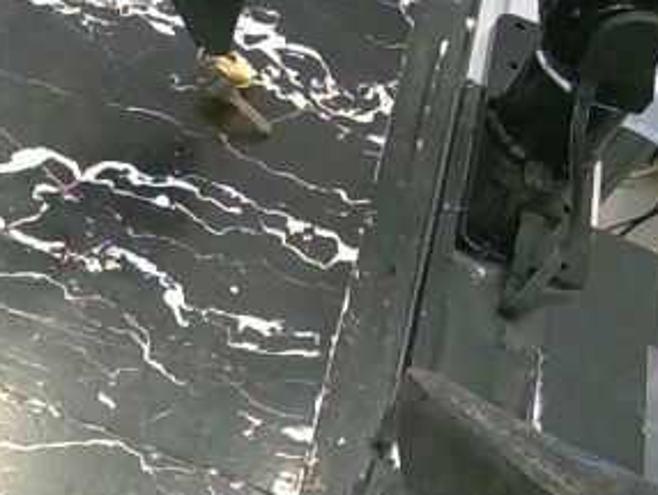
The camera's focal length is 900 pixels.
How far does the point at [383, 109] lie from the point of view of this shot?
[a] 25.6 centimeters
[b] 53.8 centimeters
[b] 53.8 centimeters

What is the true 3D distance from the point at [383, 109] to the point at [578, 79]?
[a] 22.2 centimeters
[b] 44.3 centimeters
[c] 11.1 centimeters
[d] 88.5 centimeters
[c] 11.1 centimeters

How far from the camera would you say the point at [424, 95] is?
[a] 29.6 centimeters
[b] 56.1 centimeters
[b] 56.1 centimeters

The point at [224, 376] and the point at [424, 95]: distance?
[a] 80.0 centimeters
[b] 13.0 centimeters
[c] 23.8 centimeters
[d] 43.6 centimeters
[c] 23.8 centimeters

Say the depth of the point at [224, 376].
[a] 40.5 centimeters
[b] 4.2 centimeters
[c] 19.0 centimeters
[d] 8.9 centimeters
[a] 40.5 centimeters

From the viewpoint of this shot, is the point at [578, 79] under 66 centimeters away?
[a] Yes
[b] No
[a] Yes

